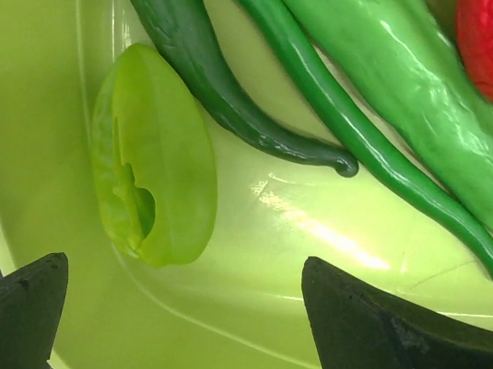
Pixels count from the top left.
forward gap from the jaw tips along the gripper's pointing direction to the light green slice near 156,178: 4 cm
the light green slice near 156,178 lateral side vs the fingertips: left
